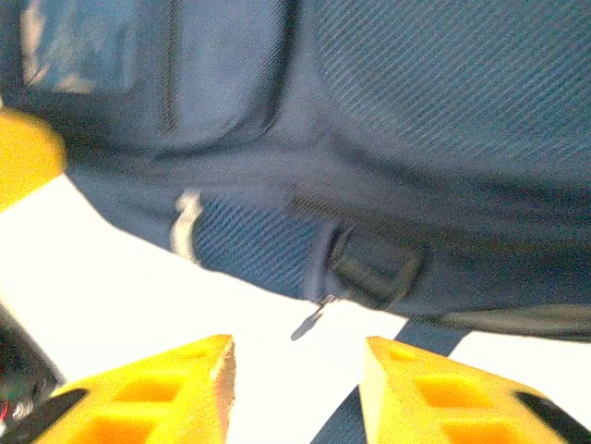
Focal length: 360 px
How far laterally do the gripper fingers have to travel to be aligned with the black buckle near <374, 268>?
right 31 millimeters
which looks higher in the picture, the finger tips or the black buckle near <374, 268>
the black buckle near <374, 268>
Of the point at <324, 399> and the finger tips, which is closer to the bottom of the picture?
the point at <324, 399>
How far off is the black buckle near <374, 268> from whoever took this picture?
150 millimeters
